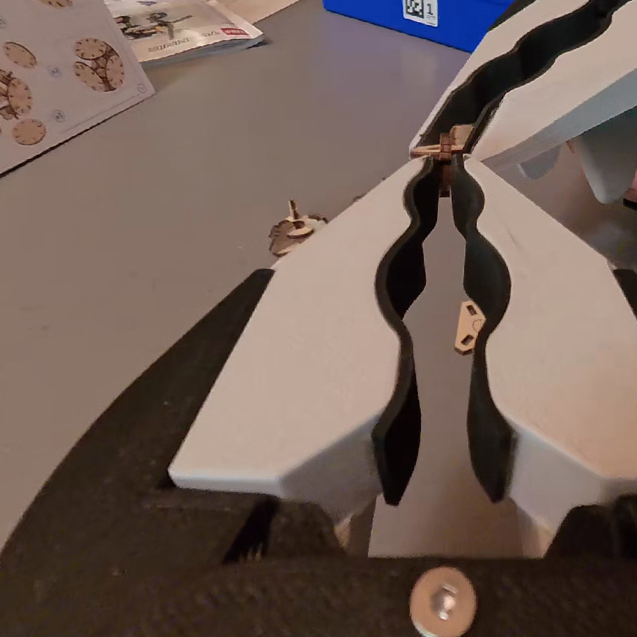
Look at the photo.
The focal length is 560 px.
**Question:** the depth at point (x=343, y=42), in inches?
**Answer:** ~19.5 in

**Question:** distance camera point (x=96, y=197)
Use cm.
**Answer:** ~34.4 cm

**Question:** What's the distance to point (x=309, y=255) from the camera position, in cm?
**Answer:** ~10.2 cm

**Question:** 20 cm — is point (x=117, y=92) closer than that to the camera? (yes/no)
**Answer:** no

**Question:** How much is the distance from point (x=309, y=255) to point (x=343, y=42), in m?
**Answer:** ~0.466 m

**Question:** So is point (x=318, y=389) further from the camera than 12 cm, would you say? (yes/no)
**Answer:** no

